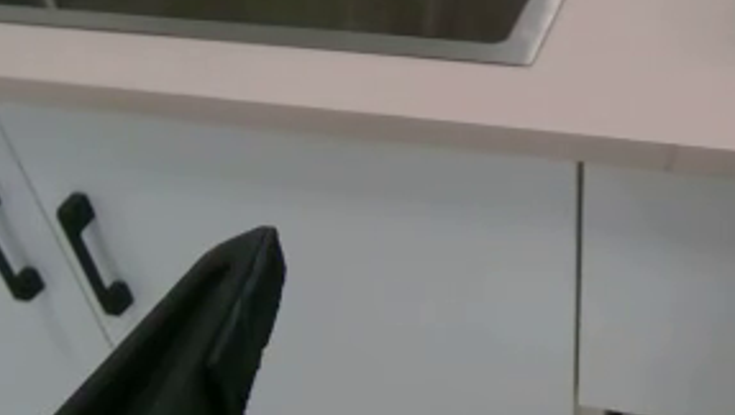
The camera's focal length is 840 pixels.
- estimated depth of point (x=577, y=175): 47.2 centimetres
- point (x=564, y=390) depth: 57.9 centimetres
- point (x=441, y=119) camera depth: 46.7 centimetres
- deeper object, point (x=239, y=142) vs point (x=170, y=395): Point (x=239, y=142)
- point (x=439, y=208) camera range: 52.2 centimetres
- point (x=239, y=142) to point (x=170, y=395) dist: 45.7 centimetres
